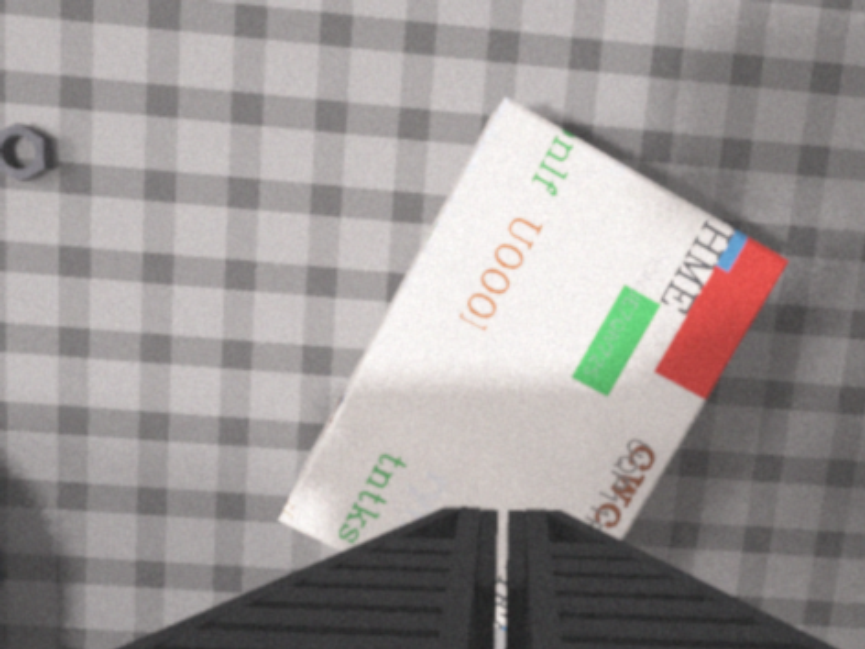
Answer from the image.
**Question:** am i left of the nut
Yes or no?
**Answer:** no

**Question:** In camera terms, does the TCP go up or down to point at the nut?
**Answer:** up

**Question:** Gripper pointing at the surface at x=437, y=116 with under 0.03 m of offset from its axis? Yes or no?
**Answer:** no

